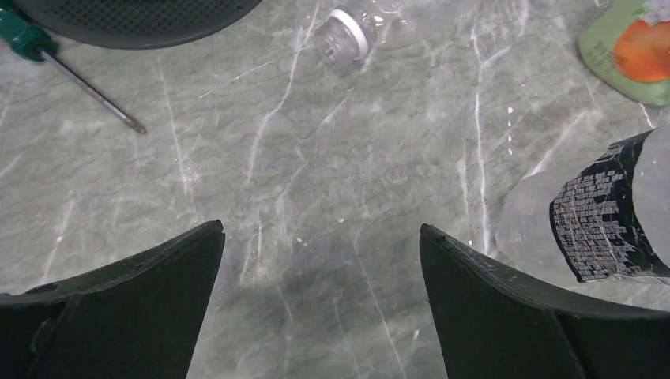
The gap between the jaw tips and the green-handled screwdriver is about 19.6 cm.
